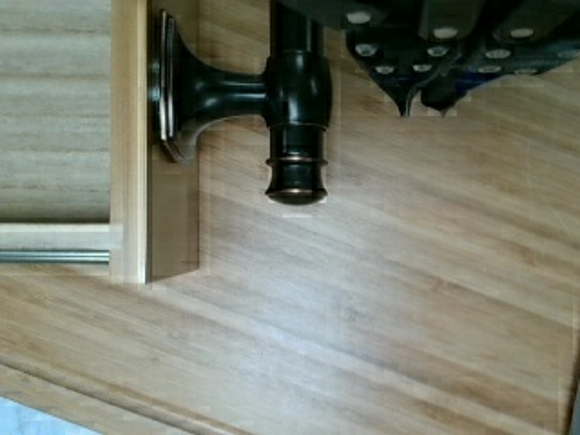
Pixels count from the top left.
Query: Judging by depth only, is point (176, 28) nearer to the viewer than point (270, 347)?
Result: yep
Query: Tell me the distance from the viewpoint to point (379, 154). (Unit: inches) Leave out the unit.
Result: 10.9
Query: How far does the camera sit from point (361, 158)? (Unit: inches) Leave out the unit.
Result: 11.0
